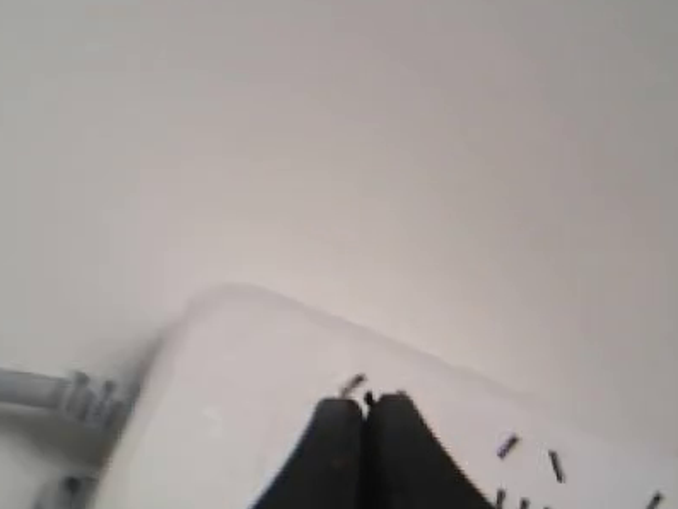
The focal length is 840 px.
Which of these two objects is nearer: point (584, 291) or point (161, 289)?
point (161, 289)

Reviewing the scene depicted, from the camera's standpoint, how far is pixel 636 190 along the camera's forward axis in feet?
0.932

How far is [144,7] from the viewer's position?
248mm

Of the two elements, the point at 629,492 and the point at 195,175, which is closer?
the point at 629,492

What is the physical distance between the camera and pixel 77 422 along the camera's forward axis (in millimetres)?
190

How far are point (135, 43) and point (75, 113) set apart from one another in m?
0.030

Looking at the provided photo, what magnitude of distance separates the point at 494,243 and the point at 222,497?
0.403 ft

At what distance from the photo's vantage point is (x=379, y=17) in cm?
27.8

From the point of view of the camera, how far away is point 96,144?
224mm

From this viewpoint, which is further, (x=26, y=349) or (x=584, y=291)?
(x=584, y=291)

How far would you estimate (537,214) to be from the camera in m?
0.265

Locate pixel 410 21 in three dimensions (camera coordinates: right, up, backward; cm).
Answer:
(2.4, 7.8, -28.2)

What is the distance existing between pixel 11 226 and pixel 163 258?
3.6cm

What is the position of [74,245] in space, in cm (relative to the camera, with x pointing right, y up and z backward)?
(-6.5, 0.2, -21.0)

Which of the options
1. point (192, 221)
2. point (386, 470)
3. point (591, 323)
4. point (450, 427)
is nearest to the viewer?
point (386, 470)

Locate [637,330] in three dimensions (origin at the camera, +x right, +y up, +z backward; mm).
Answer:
(93, -24, -260)

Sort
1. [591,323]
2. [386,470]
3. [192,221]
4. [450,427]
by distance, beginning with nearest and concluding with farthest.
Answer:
[386,470]
[450,427]
[192,221]
[591,323]

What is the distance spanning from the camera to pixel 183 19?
0.251 m

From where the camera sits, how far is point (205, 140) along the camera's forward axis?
9.27 inches

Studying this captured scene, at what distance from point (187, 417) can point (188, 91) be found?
0.104 m

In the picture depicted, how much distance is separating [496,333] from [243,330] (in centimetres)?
8.5

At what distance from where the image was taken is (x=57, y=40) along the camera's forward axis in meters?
0.233

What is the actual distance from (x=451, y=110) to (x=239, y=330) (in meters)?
0.120
